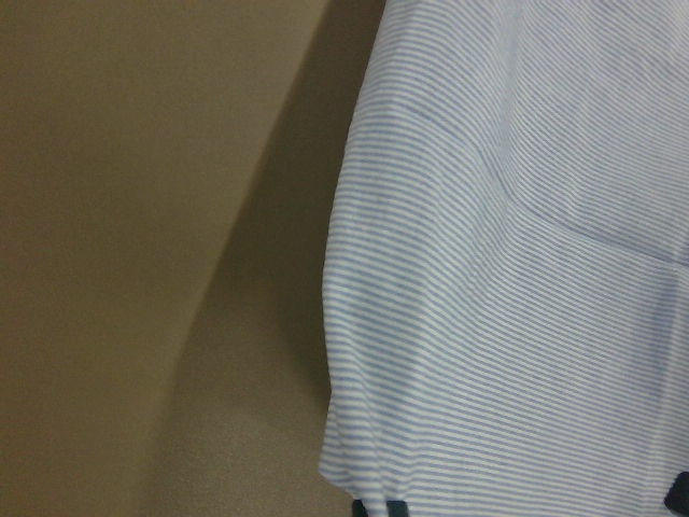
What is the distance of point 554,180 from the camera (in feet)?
0.780

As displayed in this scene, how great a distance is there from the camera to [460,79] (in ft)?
0.639

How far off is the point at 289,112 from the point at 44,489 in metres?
0.164

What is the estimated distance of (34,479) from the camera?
17.3cm

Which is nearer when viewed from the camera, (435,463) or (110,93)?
(110,93)

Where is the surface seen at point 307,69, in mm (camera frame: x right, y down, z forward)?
(-15, -78, 204)

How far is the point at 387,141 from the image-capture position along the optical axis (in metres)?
0.181

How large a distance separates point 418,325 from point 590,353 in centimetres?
11.8

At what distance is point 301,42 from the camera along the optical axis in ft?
0.666

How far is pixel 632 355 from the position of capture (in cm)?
25.7

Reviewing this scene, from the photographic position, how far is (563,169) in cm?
24.0

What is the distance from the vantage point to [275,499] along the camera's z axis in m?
0.202

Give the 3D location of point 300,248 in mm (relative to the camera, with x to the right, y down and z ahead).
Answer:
(-18, -5, 204)

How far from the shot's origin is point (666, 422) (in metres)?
0.265

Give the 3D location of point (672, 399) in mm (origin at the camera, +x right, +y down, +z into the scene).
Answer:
(176, 74, 268)

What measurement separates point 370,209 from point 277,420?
0.094m

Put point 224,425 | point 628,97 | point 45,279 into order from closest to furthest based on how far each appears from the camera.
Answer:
point 45,279, point 224,425, point 628,97

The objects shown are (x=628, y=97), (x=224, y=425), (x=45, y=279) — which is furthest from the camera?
(x=628, y=97)

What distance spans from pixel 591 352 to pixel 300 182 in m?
0.164

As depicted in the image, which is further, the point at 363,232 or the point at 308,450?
the point at 308,450

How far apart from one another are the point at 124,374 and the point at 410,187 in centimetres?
12.4

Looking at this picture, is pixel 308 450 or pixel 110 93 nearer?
pixel 110 93
